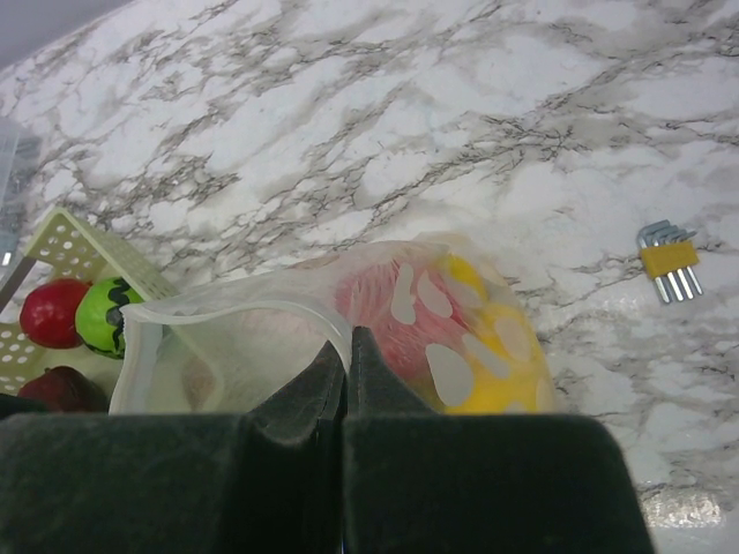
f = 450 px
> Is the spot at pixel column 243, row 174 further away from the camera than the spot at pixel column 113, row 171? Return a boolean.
False
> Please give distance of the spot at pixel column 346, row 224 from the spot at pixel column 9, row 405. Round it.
About 12 inches
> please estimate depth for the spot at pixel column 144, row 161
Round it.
About 22 inches
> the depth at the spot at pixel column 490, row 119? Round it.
About 16 inches
